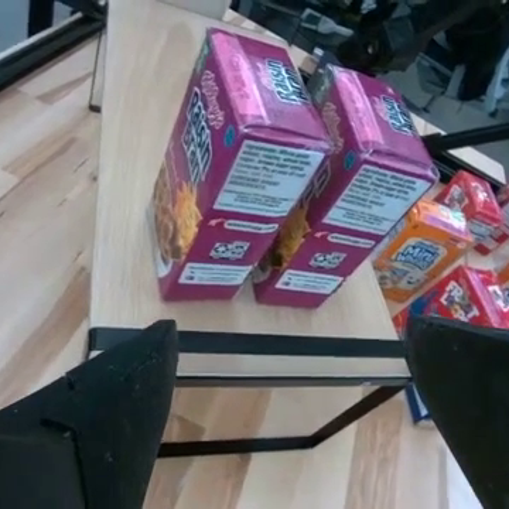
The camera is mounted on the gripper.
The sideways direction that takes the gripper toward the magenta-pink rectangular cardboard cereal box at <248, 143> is left.
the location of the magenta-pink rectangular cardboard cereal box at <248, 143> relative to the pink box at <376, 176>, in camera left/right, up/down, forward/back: 56 millimeters to the left, 8 millimeters up and 26 millimeters back
